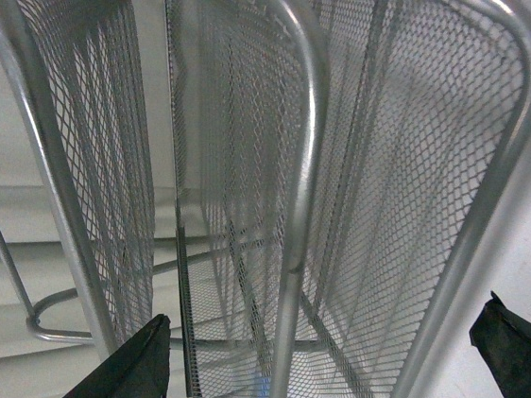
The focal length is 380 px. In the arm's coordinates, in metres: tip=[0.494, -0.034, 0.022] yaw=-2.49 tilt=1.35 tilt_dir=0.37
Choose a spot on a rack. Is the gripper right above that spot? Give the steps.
Rack: pixel (296, 189)
Going straight down, the gripper lands at: (307, 315)
Gap right in the picture ≈ 0.005 m, after correcting for the viewing angle (in raw pixels, the point is left of the landing spot)
Gap up in the picture ≈ 0.035 m
Picture right, in the arm's axes = (cos(yaw), sin(yaw)) = (cos(-2.49), sin(-2.49)) = (-0.795, -0.606)
Picture up, in the arm's axes = (-sin(yaw), cos(yaw)) = (0.606, -0.795)
Move = gap right × picture right + gap up × picture up = 0.005 × (-0.795, -0.606) + 0.035 × (0.606, -0.795) = (0.017, -0.031) m
Goal = tip + move = (0.494, -0.034) + (0.017, -0.031) = (0.511, -0.065) m
Distance to move = √(0.017² + (-0.031)²) = 0.035 m
Lined up (within 0.02 m)? 0.035 ≥ 0.02, so no
